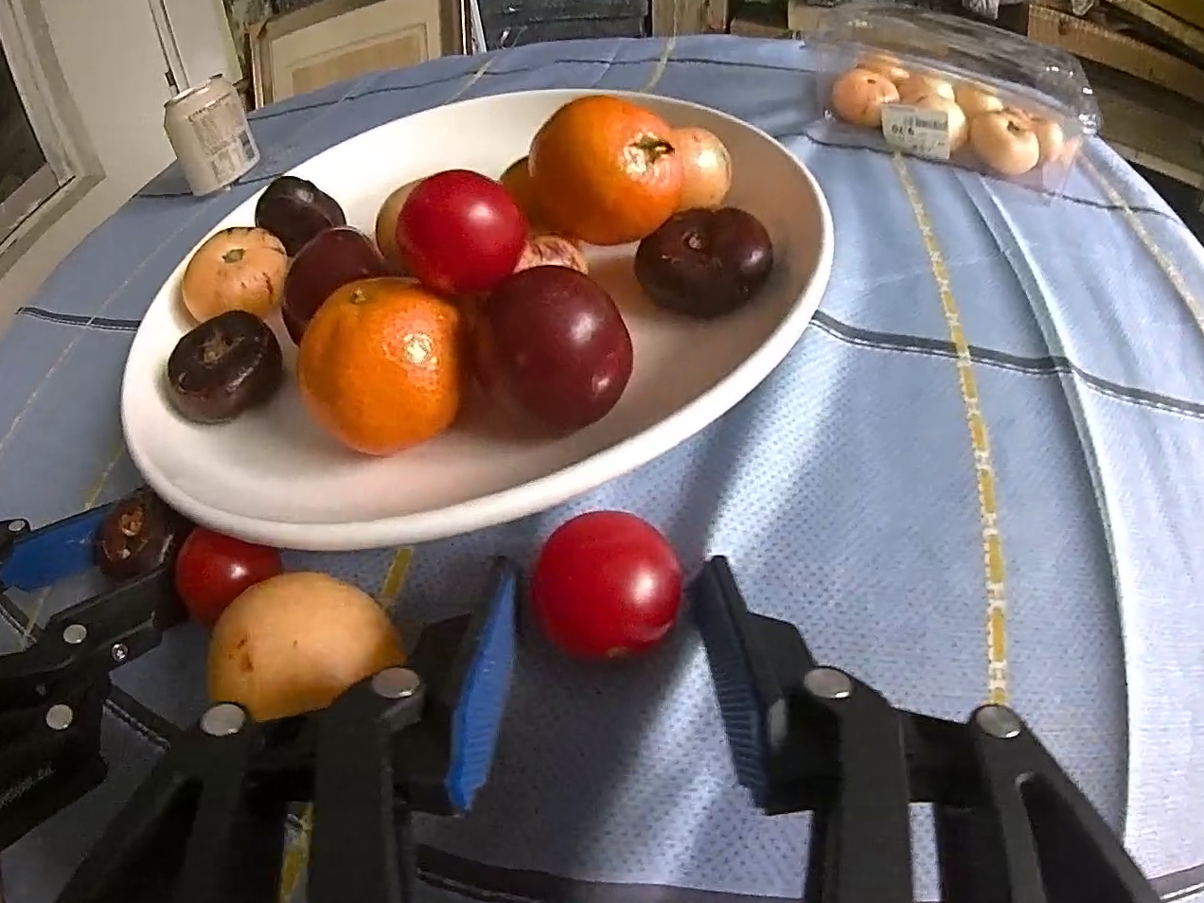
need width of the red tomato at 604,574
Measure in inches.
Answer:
Around 1.2 inches.
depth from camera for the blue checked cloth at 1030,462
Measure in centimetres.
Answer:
Around 13.8 centimetres.
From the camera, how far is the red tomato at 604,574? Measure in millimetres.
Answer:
Around 109 millimetres.
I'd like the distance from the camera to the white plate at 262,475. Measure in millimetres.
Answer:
Around 147 millimetres.
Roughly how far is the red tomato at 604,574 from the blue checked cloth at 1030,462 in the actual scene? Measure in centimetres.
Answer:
Around 12.9 centimetres.
